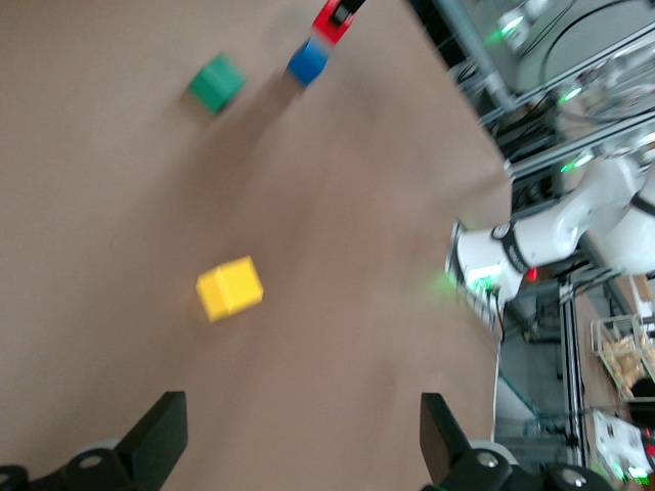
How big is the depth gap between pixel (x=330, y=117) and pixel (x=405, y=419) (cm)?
12.9

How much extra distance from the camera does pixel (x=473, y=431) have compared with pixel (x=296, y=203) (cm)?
15.1

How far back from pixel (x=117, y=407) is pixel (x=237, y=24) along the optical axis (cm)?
30.5

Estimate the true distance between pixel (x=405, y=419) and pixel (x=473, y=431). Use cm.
22.4

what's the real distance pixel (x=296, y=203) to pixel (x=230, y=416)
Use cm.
33.7

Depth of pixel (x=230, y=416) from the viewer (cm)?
46.0

